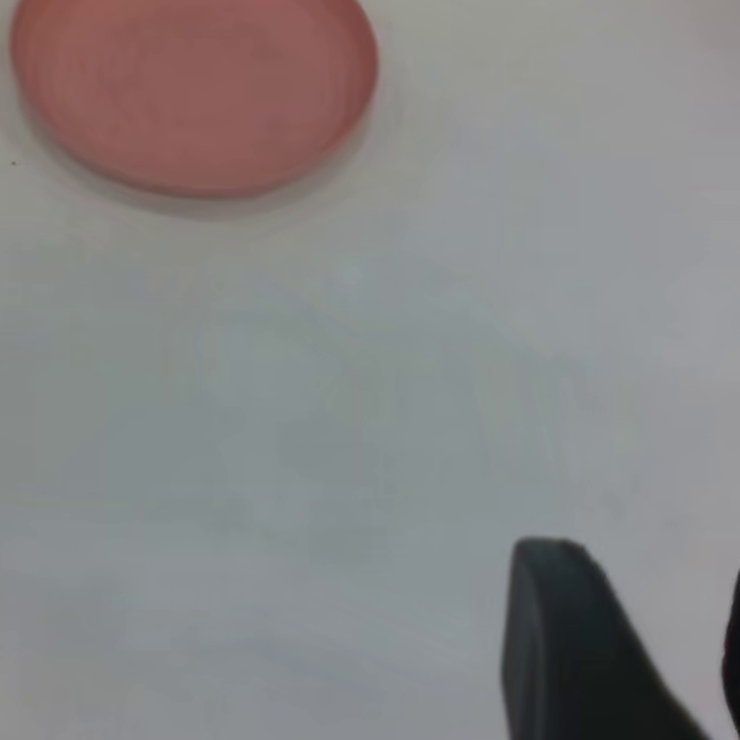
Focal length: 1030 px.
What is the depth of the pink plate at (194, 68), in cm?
57.4
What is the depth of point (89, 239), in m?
0.53
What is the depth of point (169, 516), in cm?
45.3
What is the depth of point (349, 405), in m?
0.49
